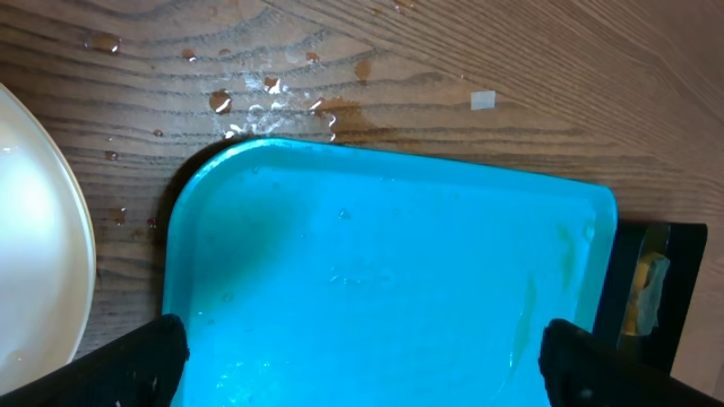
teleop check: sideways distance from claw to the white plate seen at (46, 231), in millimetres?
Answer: Left 123 millimetres
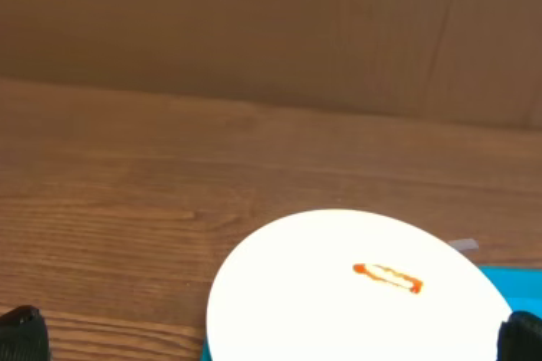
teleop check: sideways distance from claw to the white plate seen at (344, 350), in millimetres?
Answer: Right 43 millimetres
